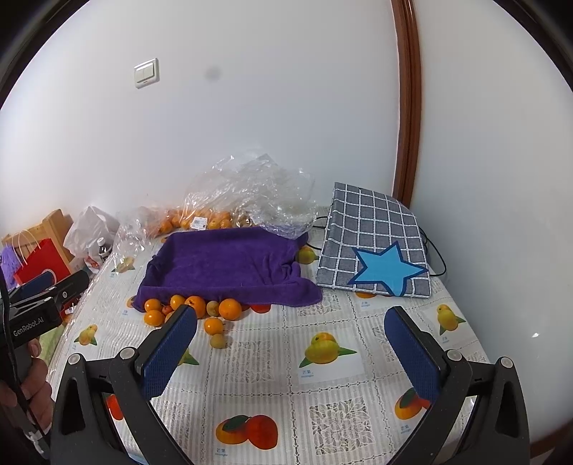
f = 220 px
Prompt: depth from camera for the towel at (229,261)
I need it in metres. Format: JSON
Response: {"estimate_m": 0.49}

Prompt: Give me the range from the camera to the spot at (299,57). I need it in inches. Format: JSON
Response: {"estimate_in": 18}

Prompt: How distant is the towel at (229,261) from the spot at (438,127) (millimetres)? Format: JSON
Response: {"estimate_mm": 654}

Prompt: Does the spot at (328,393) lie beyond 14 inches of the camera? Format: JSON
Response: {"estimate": false}

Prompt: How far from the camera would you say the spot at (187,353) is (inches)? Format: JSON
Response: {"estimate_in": 12}

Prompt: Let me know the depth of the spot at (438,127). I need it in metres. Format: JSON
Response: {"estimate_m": 0.44}

